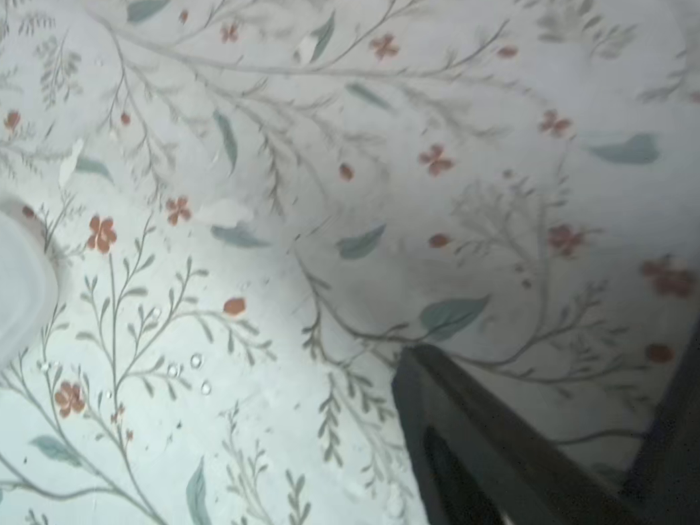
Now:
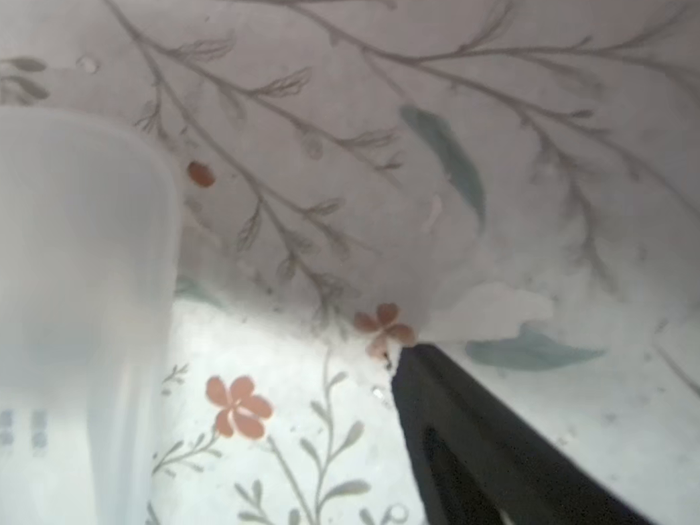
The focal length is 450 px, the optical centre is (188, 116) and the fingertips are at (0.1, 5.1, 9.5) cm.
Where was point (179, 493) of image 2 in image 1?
[58, 276]
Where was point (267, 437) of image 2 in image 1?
[109, 253]
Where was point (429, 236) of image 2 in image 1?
[210, 169]
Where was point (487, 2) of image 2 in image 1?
[257, 78]
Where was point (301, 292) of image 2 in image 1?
[148, 182]
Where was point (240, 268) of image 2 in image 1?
[127, 165]
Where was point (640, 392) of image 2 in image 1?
[282, 269]
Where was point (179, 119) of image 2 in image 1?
[125, 94]
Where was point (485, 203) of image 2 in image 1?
[236, 161]
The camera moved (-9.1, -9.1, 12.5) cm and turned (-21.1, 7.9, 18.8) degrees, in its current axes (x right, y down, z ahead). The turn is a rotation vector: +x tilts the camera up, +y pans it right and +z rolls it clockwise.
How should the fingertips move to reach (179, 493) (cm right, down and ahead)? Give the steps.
Same point in image 1: (58, 276)
Lens distortion: small
Corrected for the turn = (58, 276) rotated by (21.1, -7.9, -18.8) degrees = (32, 151)
Parallax in y = 151 - 493 = -342 px
Pixels from centre = 151 - 116 = 35 px
Depth = (focal length × move down - pixels from centre × move ahead) / parallax = (450 × (-9.1) - 35 × 12.5) / (-342) = (-4095 - 437.5) / (-342) = -4532.5 / (-342) = 13.3 cm
Right of the camera ≈ -0.3 cm
Down from the camera ≈ 10.4 cm
From the fingertips = (right, down, depth) - fingertips = (-0.3, 10.4, 13.3) - (0.1, 5.1, 9.5) = (-0.4, 5.3, 3.8) cm
Would closing now pinch that exact spot? no
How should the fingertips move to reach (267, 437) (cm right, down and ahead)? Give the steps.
Same point in image 1: (109, 253)
Lens distortion: small
Corrected for the turn = (109, 253) rotated by (21.1, -7.9, -18.8) degrees = (71, 115)
Parallax in y = 115 - 437 = -322 px
Pixels from centre = 115 - 116 = -1 px
Depth = (focal length × move down - pixels from centre × move ahead) / parallax = (450 × (-9.1) - (-1) × 12.5) / (-322) = (-4095 - (-12.5)) / (-322) = -4082.5 / (-322) = 12.7 cm
Right of the camera ≈ 2.3 cm
Down from the camera ≈ 8.5 cm
From the fingertips = (right, down, depth) - fingertips = (2.3, 8.5, 12.7) - (0.1, 5.1, 9.5) = (2.2, 3.4, 3.2) cm
Would closing now pinch that exact spot? no
